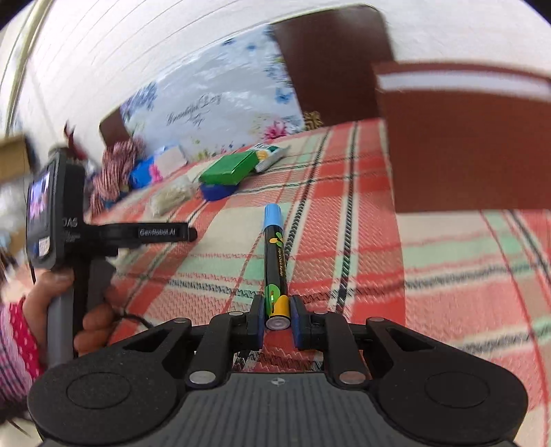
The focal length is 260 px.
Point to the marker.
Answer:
[274, 261]

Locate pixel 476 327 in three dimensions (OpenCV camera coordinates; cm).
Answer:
(10.7, 4.7, 10.2)

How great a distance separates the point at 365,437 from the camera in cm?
3.6

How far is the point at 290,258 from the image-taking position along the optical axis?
0.673 ft

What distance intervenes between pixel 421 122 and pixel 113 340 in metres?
0.305

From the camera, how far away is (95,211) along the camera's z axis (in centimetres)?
56.8

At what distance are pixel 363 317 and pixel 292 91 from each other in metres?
0.463

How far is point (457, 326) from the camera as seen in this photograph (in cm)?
10.9

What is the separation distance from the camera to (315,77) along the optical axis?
417 mm

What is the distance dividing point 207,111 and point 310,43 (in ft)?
0.914

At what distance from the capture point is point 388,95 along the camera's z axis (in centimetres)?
13.7

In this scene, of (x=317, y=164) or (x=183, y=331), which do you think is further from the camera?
(x=317, y=164)

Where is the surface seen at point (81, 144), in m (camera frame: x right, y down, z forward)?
(-0.772, -0.379, 0.717)

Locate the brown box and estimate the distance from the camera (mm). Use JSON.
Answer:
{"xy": [465, 150], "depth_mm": 140}

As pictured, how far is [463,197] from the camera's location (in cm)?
16.8

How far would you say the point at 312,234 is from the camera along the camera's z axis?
221 mm

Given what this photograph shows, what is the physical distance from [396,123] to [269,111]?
15.82 inches

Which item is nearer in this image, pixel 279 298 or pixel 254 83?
pixel 279 298

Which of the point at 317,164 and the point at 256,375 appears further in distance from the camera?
the point at 317,164
